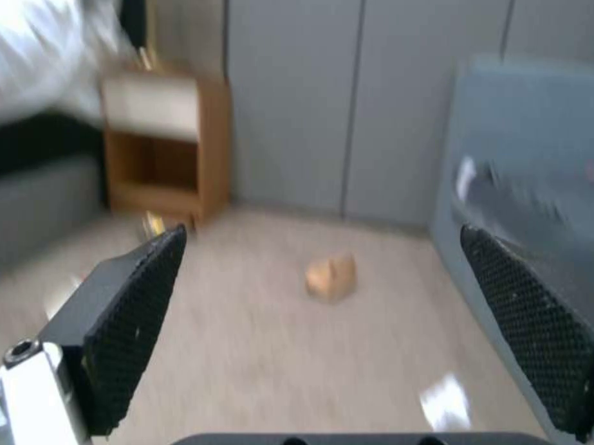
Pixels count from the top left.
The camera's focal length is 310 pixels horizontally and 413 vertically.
pixel <430, 178> to pixel <398, 373> depth separation (inches) = 26
pixel <95, 184> to pixel <519, 233> depth separation (inches) = 15
pixel <408, 274> to pixel <519, 399> depth separation (inches) = 16
